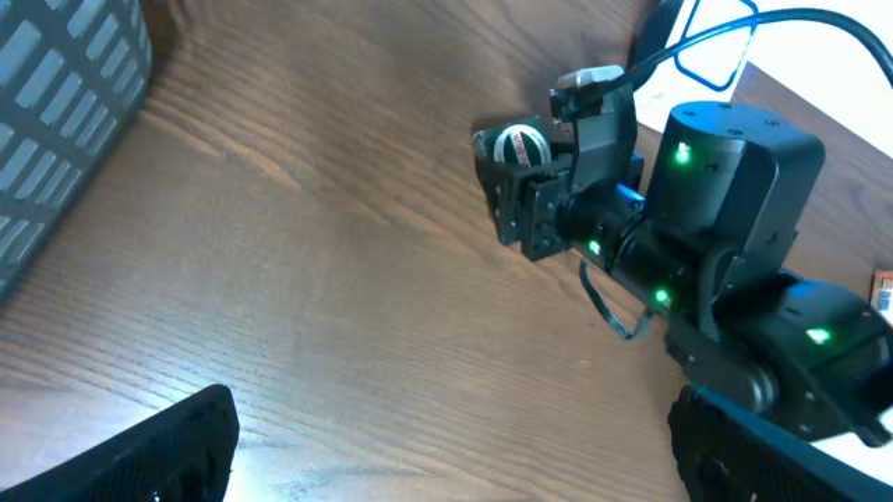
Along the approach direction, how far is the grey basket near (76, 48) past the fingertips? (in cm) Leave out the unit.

14.9

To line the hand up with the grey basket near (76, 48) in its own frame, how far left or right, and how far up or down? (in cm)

16.6 left, 6.6 up

